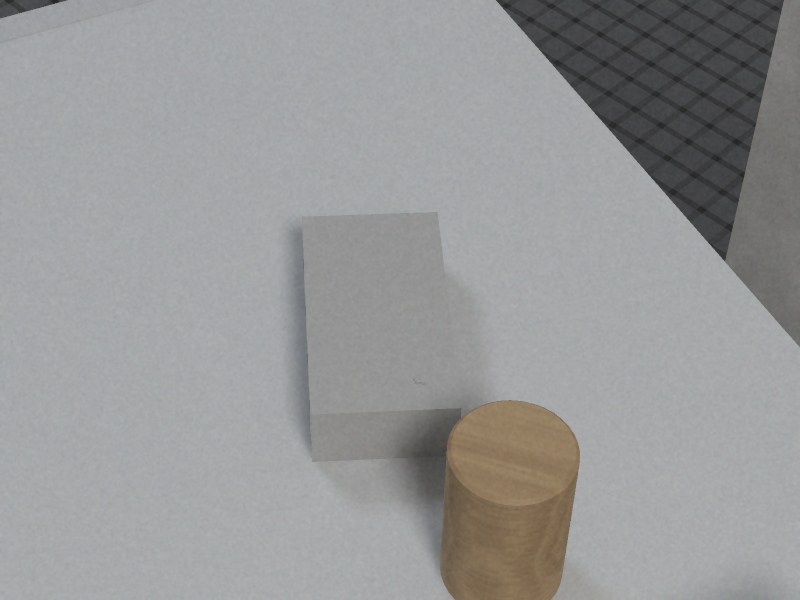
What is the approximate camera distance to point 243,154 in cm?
41.2

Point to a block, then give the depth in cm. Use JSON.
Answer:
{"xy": [378, 337], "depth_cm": 35.1}

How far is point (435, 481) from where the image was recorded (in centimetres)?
34.5

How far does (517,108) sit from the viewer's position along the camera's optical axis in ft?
1.395

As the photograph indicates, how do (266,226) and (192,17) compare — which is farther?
(192,17)

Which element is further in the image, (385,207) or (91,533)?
(385,207)

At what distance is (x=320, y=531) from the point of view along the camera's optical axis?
336 mm

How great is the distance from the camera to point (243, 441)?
0.351 m

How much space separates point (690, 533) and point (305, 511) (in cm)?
7.7

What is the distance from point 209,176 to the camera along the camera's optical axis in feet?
1.332

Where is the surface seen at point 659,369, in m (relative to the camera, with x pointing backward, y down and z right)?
(-0.367, 0.015, 0.056)

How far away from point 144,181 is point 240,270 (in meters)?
0.038

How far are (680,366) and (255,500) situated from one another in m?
0.097

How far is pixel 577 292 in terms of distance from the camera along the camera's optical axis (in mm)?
382

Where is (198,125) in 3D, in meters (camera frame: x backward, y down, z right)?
(-0.419, -0.043, -0.050)

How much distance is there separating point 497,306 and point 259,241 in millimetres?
58

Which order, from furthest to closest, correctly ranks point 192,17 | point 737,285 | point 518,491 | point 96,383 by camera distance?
point 192,17, point 737,285, point 96,383, point 518,491

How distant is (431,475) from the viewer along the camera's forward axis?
346mm
